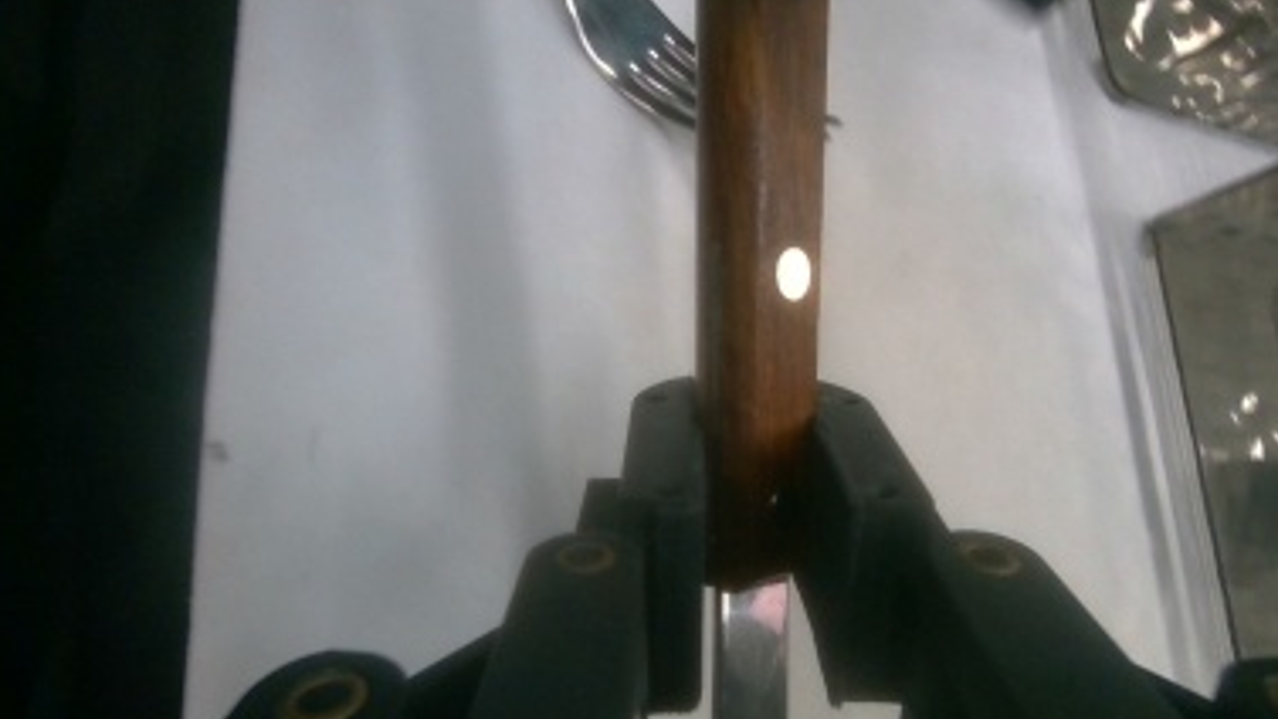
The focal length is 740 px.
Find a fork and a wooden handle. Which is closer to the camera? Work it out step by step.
Fork: at (639, 49), depth ≈ 15.7 cm
Wooden handle: at (757, 18), depth ≈ 7.1 cm
Compare the depths: 7.1 < 15.7
Closer to the camera: wooden handle
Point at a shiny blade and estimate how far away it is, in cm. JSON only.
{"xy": [747, 690], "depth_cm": 8.1}
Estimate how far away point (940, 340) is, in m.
0.180
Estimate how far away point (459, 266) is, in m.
0.130
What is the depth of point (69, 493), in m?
0.102
